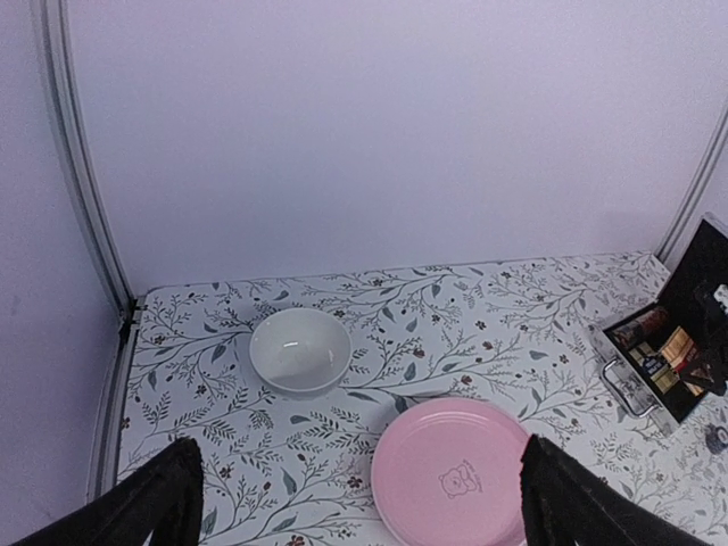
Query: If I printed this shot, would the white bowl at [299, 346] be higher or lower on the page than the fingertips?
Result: In the shot, the white bowl at [299, 346] appears higher than the fingertips.
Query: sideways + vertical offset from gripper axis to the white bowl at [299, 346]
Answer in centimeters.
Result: Move 7.6 cm left and 19.9 cm down.
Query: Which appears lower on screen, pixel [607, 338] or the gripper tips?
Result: In the picture, the gripper tips appear lower than pixel [607, 338].
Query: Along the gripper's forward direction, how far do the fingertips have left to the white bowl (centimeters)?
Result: Looks like 31.6 cm.
